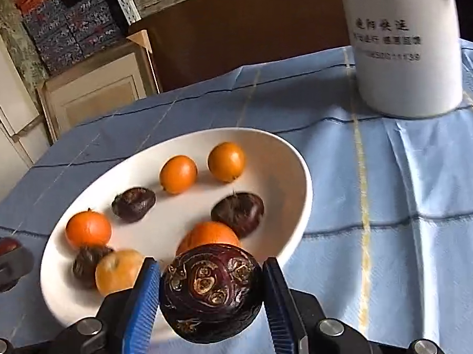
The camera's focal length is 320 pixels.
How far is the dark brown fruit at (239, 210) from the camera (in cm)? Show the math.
Actual span ≈ 3.6 cm
Opposite edges: (222, 199), (259, 223)
Span in pixels = √((259 - 222)² + (223 - 199)²) = 44 px
Distance = focal length · actual span / span in pixels = 320 · 3.6 / 44 = 26.2 cm
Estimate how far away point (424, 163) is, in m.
0.25
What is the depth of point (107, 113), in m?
0.69
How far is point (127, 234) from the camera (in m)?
0.31
